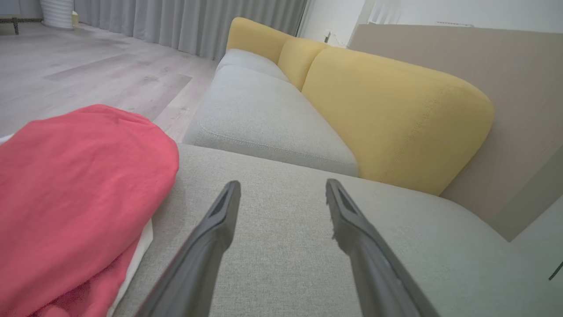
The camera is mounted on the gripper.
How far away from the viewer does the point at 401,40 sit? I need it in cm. 117.6 centimeters
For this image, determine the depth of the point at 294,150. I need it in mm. 641 millimeters
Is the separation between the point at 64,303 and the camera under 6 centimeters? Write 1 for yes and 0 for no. 0
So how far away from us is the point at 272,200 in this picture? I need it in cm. 33.7 centimeters
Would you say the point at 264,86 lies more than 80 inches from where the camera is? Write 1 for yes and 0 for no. 0
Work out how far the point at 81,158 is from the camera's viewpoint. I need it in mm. 190 millimeters
